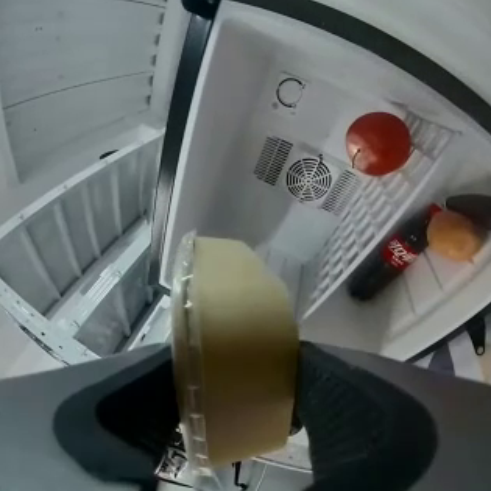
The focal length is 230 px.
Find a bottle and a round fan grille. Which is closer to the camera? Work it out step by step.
Bottle: pixel (407, 243), depth ≈ 36.3 cm
Round fan grille: pixel (307, 180), depth ≈ 40.2 cm
Depths: 36.3 < 40.2
Closer: bottle
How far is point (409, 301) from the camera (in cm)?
35.2
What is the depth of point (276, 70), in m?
0.33
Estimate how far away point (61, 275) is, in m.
0.97
